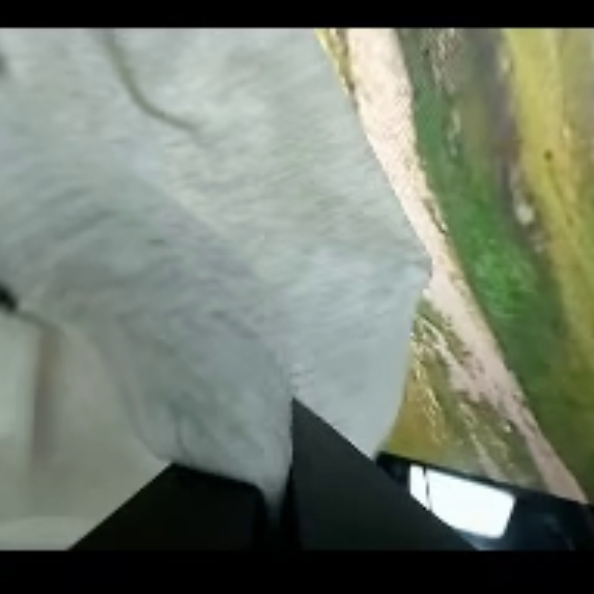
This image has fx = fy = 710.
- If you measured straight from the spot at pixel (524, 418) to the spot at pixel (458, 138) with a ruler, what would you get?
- roughly 5.0 in
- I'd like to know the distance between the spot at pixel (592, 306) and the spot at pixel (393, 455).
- roughly 4.3 in
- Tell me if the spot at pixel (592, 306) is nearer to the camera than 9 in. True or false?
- false
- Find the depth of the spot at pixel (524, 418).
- roughly 12.6 in
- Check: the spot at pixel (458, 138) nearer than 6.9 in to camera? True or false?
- false
